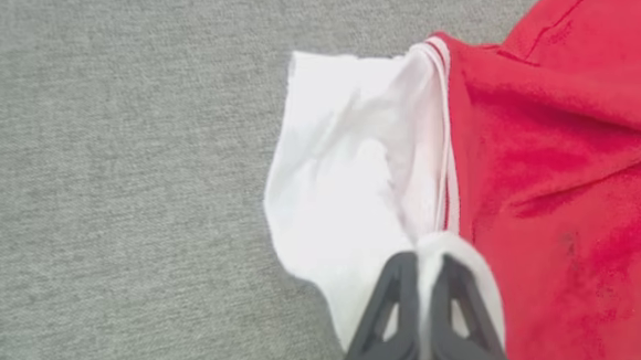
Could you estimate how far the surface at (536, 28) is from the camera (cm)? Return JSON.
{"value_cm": 24.3}

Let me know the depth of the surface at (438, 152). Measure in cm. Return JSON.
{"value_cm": 17.8}

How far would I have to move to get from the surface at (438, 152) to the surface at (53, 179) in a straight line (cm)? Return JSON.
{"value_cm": 12.4}

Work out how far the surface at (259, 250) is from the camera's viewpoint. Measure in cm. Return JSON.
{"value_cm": 19.1}

